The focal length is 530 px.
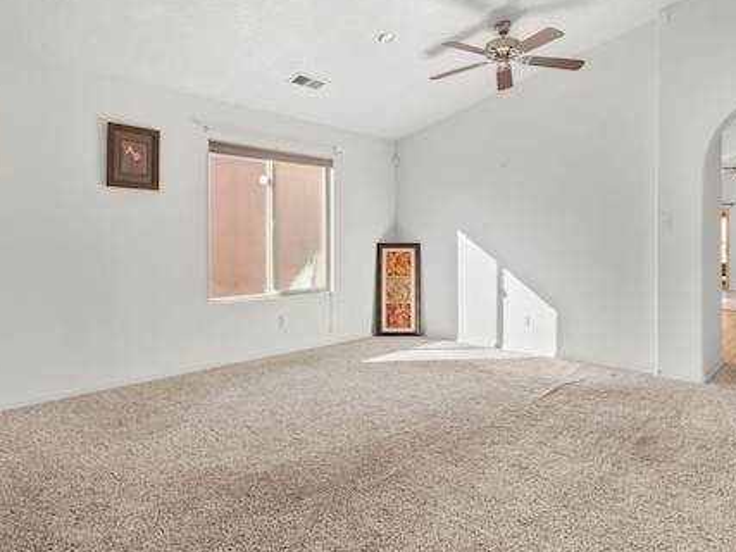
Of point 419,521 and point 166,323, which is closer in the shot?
point 419,521

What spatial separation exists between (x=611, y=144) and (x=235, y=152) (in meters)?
3.57

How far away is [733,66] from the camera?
4.06m

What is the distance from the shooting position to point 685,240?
14.5ft

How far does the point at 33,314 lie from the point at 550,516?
3.63 meters

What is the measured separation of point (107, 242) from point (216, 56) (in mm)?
1712

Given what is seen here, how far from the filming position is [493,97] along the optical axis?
18.7 ft

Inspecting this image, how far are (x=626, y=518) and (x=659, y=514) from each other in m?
0.15

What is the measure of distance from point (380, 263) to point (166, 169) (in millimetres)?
2876

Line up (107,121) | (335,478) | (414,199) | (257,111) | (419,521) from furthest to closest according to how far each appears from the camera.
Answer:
(414,199), (257,111), (107,121), (335,478), (419,521)

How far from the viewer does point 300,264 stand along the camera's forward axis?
19.4ft

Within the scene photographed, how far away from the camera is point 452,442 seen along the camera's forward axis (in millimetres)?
3117

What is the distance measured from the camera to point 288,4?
3.52 m

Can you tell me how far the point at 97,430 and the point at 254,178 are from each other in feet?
9.36

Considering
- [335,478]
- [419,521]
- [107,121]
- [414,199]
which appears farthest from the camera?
[414,199]

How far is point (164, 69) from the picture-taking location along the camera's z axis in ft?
13.6

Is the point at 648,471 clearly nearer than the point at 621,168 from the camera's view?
Yes

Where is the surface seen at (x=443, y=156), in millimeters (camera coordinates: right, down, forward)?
(917, -1455, 6253)

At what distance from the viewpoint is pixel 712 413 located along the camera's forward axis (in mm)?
3614

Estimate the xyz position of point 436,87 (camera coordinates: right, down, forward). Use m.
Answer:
(0.70, -1.92, 5.22)

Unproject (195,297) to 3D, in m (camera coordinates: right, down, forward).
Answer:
(-1.56, 0.18, 4.79)

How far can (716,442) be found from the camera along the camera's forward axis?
3092mm
